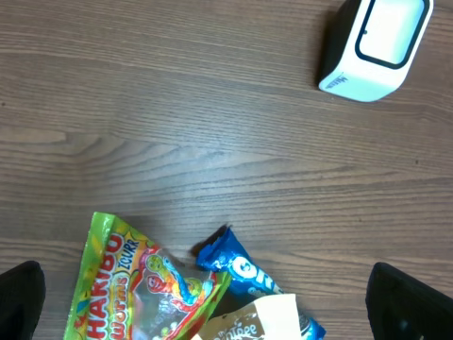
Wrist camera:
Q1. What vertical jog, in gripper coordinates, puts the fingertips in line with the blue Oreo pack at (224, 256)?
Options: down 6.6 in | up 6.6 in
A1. down 6.6 in

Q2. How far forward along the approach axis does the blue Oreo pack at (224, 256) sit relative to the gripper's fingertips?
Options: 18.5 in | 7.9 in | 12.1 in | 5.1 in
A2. 7.9 in

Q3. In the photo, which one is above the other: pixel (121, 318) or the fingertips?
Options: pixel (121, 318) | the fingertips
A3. the fingertips

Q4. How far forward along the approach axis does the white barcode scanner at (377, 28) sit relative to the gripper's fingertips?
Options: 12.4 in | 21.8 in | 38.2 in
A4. 12.4 in

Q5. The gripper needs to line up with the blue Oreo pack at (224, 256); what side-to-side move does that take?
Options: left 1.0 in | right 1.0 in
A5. right 1.0 in

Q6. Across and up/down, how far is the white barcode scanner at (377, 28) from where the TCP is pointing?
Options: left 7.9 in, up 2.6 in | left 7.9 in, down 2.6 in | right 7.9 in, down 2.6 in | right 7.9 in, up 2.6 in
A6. right 7.9 in, up 2.6 in

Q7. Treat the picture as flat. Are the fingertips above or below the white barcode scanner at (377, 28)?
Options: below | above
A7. below

